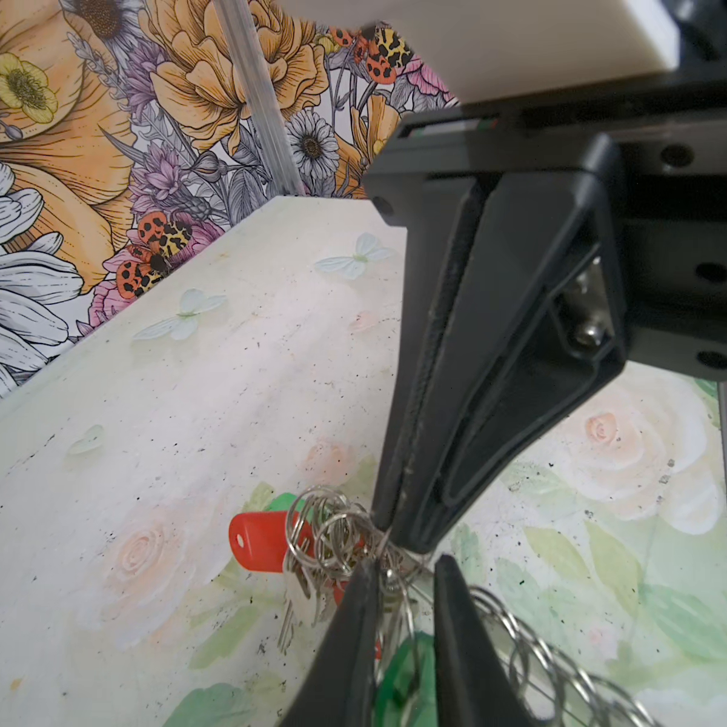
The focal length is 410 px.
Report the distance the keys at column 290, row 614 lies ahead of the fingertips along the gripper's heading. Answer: 105 millimetres
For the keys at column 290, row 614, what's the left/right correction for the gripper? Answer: left by 73 millimetres
